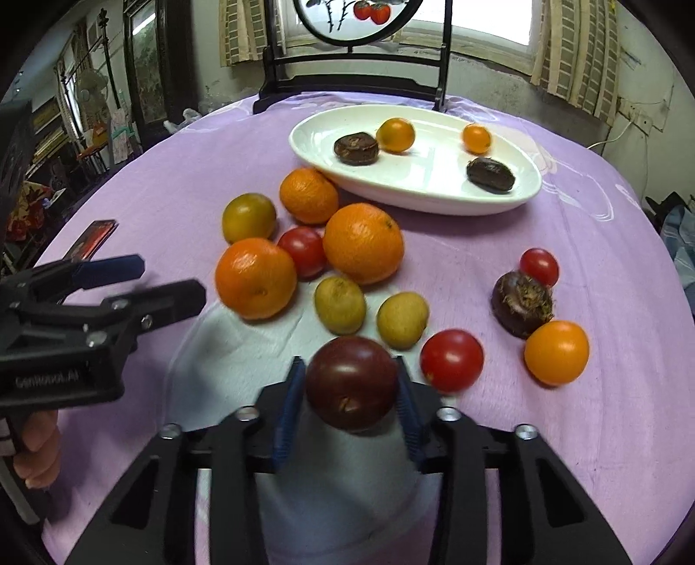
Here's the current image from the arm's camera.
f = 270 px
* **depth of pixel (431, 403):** 8.5 cm
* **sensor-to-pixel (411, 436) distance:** 7.7 cm
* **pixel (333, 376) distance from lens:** 9.4 cm
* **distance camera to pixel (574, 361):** 9.5 cm
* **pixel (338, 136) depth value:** 27.6 cm
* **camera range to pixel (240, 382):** 12.2 cm
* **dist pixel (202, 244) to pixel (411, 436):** 19.1 cm
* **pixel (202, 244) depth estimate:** 18.3 cm
